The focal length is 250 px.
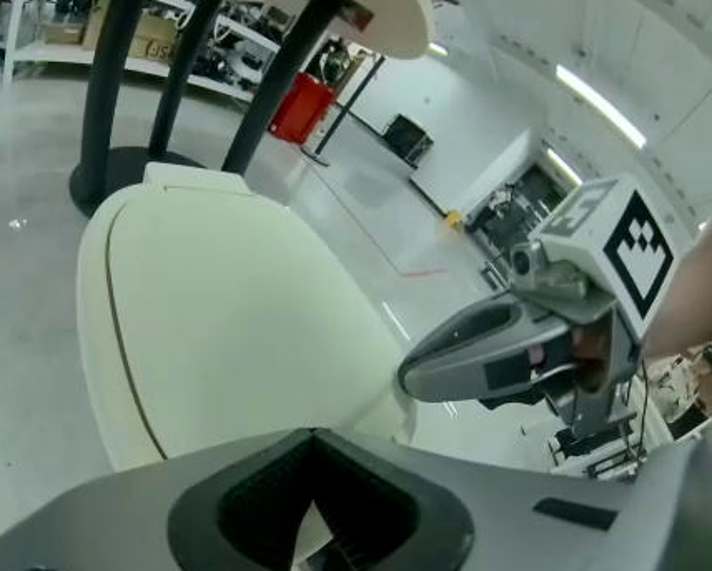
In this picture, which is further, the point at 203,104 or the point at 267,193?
the point at 203,104

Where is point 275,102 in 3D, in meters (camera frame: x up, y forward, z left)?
(0.503, 0.584, 0.196)

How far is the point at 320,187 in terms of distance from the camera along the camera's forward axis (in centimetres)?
161.4

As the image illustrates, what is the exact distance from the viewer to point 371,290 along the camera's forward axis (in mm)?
1177

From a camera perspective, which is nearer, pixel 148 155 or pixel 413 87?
pixel 148 155

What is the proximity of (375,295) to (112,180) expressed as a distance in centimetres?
111.6

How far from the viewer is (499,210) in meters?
5.769

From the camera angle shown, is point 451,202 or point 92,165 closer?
point 92,165

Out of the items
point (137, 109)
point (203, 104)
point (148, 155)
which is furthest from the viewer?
point (203, 104)

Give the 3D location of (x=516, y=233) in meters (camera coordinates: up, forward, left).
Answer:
(1.344, 6.076, -4.093)

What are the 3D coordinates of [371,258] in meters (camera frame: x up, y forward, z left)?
(0.147, 1.400, -0.088)

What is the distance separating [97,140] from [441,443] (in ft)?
4.367

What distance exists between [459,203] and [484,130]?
1.452 meters

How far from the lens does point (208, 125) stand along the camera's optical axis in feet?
4.024

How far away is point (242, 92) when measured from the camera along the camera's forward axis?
155.9 centimetres

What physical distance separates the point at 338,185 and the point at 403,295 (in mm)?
1038

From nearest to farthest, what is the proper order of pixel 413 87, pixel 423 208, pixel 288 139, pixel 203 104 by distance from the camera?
1. pixel 203 104
2. pixel 288 139
3. pixel 423 208
4. pixel 413 87

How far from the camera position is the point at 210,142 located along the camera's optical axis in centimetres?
110.8

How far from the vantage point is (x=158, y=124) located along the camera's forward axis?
26.04 inches

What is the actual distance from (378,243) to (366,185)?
1.115 meters

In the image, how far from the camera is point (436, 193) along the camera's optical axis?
4909 millimetres

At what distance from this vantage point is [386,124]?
5.081 meters

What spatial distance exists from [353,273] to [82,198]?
104.7cm
